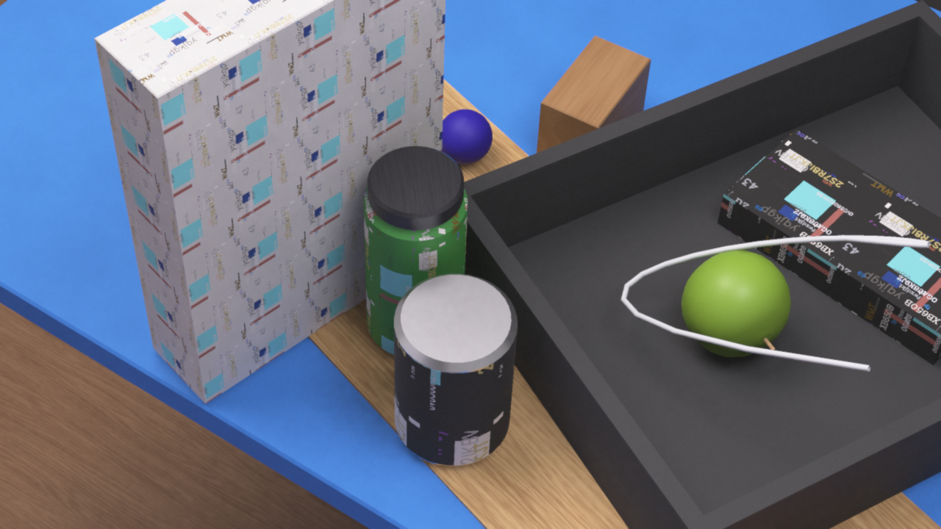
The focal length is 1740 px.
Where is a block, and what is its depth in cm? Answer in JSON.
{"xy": [593, 92], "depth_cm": 122.7}
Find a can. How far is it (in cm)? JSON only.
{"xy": [453, 368], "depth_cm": 101.6}
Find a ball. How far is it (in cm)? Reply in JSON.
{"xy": [466, 136], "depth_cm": 123.3}
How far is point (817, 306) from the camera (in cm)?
118.6
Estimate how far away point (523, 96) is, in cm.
131.2
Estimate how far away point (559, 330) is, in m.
1.077
